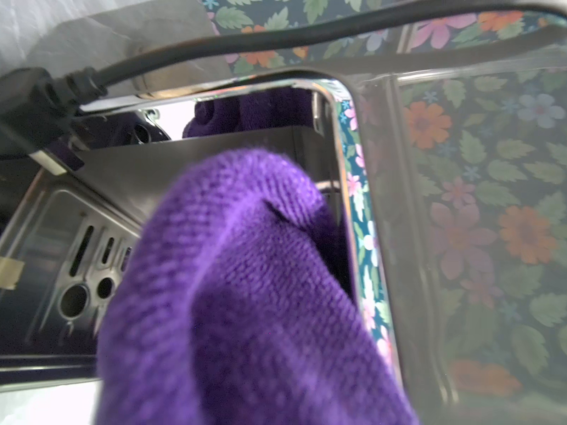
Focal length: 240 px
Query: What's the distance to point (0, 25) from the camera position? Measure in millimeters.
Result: 138mm
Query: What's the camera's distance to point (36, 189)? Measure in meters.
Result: 0.125m
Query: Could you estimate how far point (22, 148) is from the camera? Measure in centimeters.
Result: 9.9cm
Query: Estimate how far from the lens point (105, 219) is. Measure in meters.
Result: 0.165m
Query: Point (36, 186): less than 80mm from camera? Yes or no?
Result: no
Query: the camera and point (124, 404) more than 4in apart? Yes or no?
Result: no
